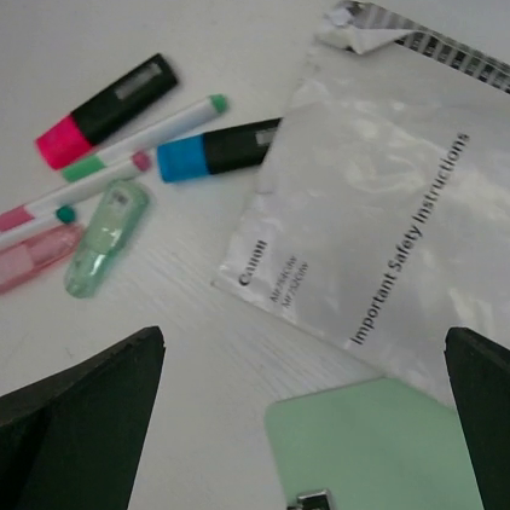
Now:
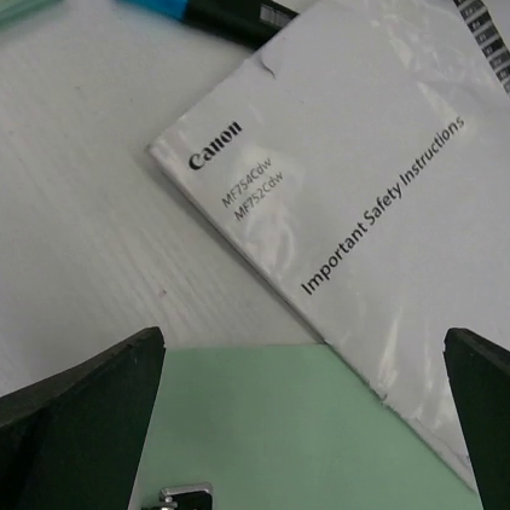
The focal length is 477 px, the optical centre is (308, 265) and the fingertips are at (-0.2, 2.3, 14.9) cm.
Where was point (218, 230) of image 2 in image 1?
[278, 318]
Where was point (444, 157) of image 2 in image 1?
[458, 177]
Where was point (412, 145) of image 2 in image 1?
[416, 185]
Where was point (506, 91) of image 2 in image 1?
[498, 87]
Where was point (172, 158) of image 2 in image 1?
[229, 283]
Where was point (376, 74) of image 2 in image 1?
[358, 140]
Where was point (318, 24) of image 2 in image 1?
[292, 133]
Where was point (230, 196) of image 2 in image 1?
[275, 293]
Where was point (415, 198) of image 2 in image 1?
[439, 229]
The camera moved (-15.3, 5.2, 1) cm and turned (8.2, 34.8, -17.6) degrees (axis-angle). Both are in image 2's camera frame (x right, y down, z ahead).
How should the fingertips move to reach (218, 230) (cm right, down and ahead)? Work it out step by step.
Match in image 1: (278, 318)
Lens distortion: small
Corrected for the turn = (278, 318) rotated by (-8.2, -34.8, 17.6) degrees = (-107, 345)
Parallax in x = -107 − 218 = -325 px
Pixels from centre = -107 − 308 = -415 px
Depth = (focal length × move right − pixels from centre × move ahead) / parallax = (477 × (-15.3) − (-415) × 1) / (-325) = (-7298.1 − (-415)) / (-325) = -6883.1 / (-325) = 21.2 cm
Right of the camera = (x − centre x) × depth / focal length = (218 − 308) × 21.2 / 477 = -4.0 cm
Down from the camera = (y − centre y) × depth / focal length = (230 − 265) × 21.2 / 477 = -1.6 cm
From the fingertips = (right, down, depth) − fingertips = (-4.0, -1.6, 21.2) − (-0.2, 2.3, 14.9) = (-3.8, -3.9, 6.3) cm
Between the fingers? no
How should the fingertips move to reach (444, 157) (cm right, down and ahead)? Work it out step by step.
Match in image 1: (458, 177)
Lens distortion: small
Corrected for the turn = (458, 177) rotated by (-8.2, -34.8, 17.6) degrees = (172, 251)
Parallax in x = 172 − 444 = -272 px
Pixels from centre = 172 − 308 = -136 px
Depth = (focal length × move right − pixels from centre × move ahead) / parallax = (477 × (-15.3) − (-136) × 1) / (-272) = (-7298.1 − (-136)) / (-272) = -7162.1 / (-272) = 26.3 cm
Right of the camera = (x − centre x) × depth / focal length = (444 − 308) × 26.3 / 477 = 7.5 cm
Down from the camera = (y − centre y) × depth / focal length = (157 − 265) × 26.3 / 477 = -6.0 cm
From the fingertips = (right, down, depth) − fingertips = (7.5, -6.0, 26.3) − (-0.2, 2.3, 14.9) = (7.7, -8.3, 11.4) cm
Between the fingers? no
